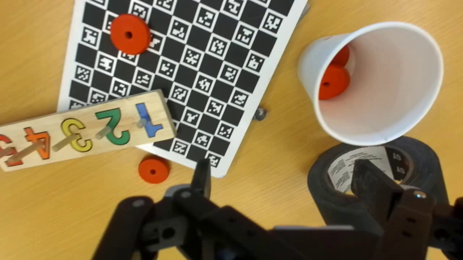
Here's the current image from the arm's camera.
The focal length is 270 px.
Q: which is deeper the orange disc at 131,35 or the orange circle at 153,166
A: The orange circle
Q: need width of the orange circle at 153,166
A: 3.7 cm
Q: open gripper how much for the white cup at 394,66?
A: 9.4 cm
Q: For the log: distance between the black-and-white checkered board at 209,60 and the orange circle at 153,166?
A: 14.5 cm
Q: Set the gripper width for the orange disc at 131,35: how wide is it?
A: 3.7 cm
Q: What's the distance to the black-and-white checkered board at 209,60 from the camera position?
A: 26.4 cm
